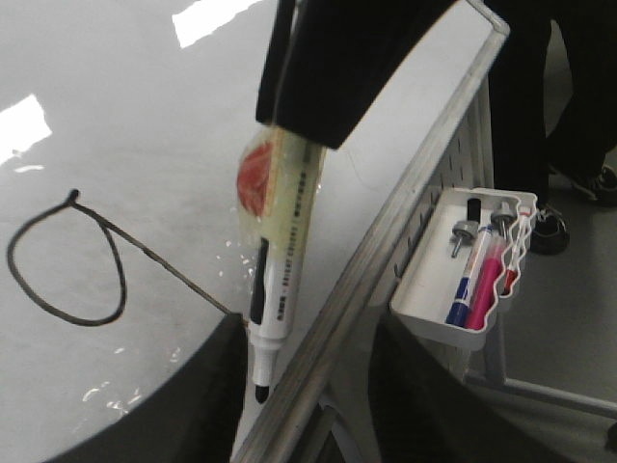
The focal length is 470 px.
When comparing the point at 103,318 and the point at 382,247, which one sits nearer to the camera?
the point at 103,318

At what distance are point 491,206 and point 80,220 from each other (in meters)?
0.448

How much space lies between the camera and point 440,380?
0.278 feet

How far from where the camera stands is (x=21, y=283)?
0.197 metres

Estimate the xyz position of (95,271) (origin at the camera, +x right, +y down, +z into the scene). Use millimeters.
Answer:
(-95, 26, 214)

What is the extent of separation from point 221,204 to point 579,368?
120.2 cm

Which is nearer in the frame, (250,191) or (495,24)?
(250,191)

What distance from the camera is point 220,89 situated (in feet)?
0.994

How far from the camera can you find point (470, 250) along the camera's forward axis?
1.668 ft

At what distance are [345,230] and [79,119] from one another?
0.161 metres

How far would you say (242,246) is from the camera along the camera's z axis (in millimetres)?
256

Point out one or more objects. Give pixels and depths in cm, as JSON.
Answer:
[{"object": "white tray", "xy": [424, 308], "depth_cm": 45.7}]

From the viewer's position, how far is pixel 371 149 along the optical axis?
13.70 inches

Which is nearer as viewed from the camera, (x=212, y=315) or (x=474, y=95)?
(x=212, y=315)

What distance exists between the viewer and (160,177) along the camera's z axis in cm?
25.2

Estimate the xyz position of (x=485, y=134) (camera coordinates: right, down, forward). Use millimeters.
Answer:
(245, -108, 663)

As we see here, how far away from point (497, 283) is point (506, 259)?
4.1 centimetres

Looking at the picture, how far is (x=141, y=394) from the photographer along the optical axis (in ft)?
0.653
